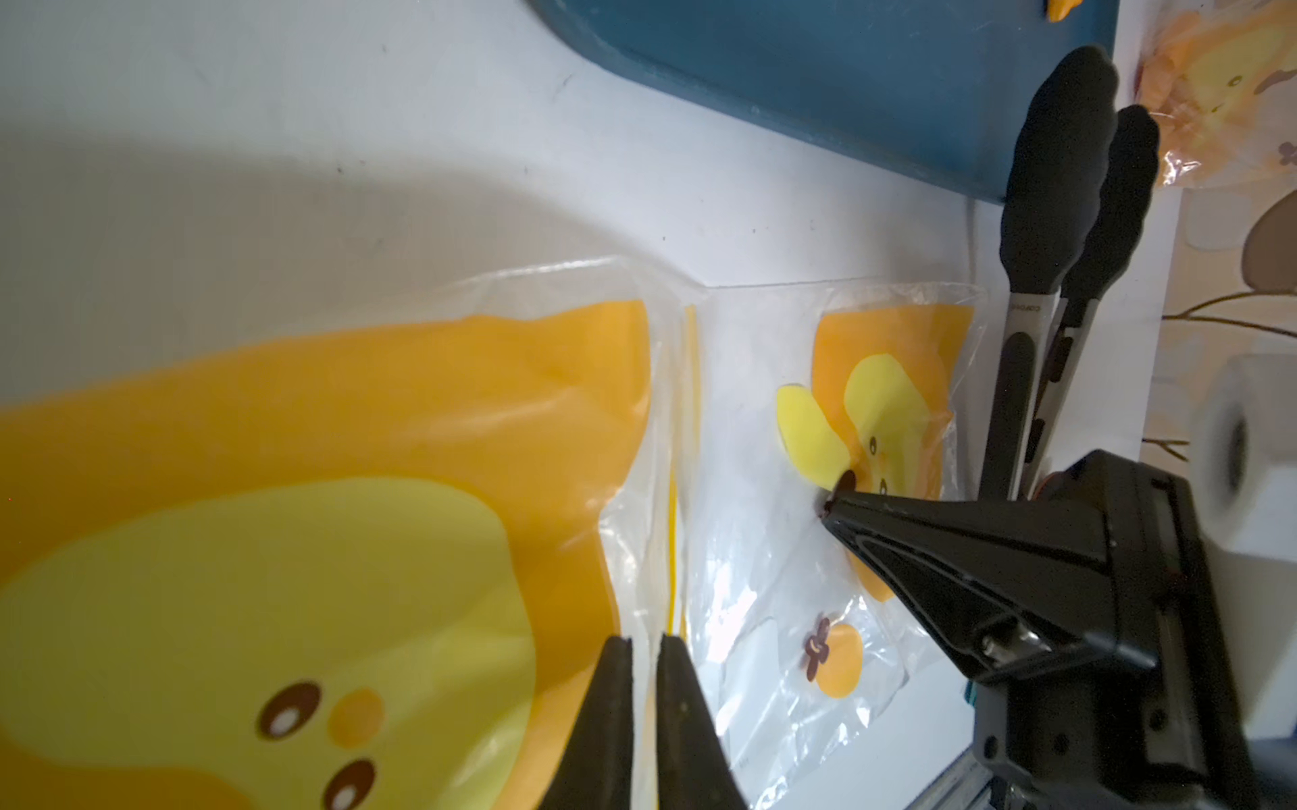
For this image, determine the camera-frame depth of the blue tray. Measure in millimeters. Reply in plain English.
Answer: 182mm or so.
